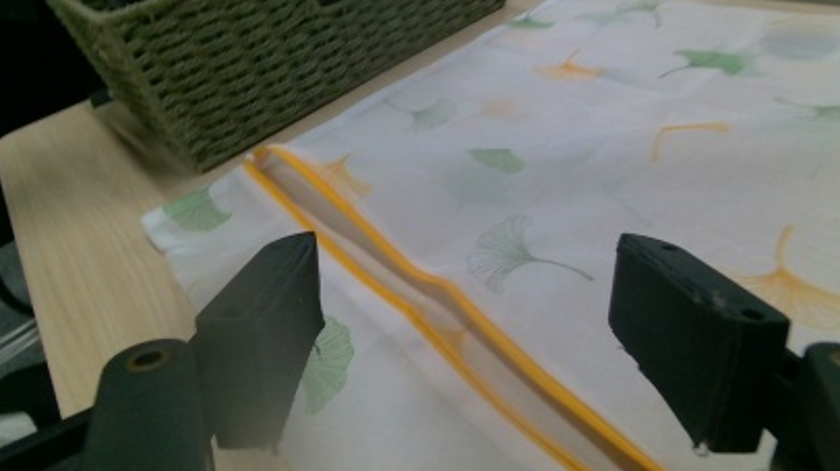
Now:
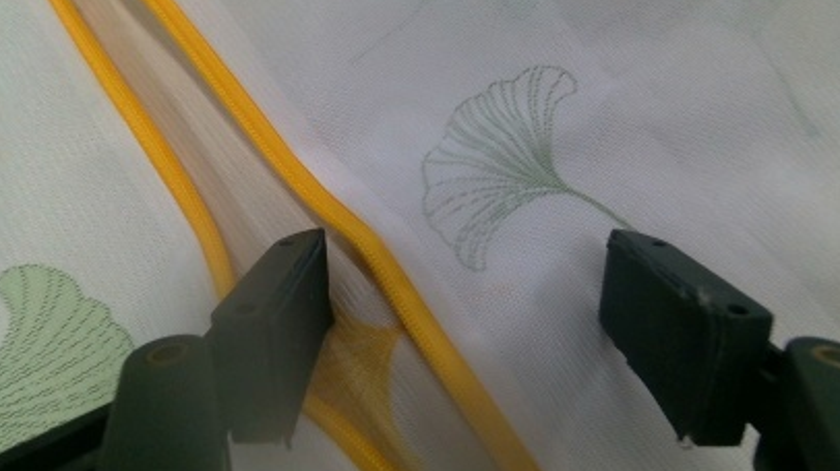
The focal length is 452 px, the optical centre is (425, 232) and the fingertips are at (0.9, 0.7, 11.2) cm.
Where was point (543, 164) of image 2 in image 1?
[522, 251]
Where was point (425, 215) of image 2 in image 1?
[470, 273]
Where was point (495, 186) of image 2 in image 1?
[502, 261]
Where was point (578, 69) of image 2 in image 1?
[531, 215]
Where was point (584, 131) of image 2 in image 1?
[538, 238]
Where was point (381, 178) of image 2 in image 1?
[447, 264]
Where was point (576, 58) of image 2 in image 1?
[529, 212]
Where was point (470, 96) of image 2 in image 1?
[484, 231]
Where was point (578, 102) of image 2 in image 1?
[533, 227]
